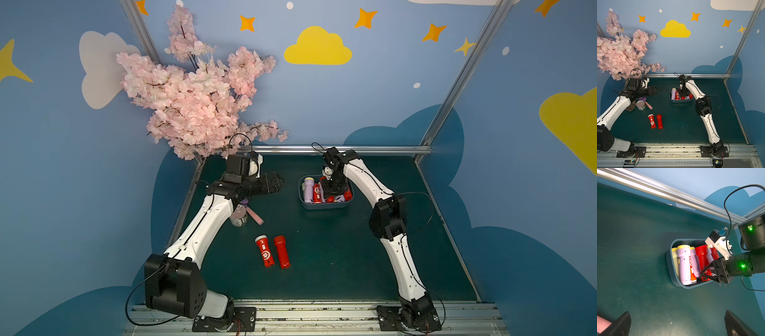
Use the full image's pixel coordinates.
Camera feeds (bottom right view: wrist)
**Would a 8 centimeters advance of the TCP along its approach vector fall short of the lavender flashlights at (x=683, y=265)? Reply YES or NO.**
YES.

**Is the lavender flashlights at (x=683, y=265) on the gripper's line, within 4 centimeters? Reply YES or NO.**
NO.

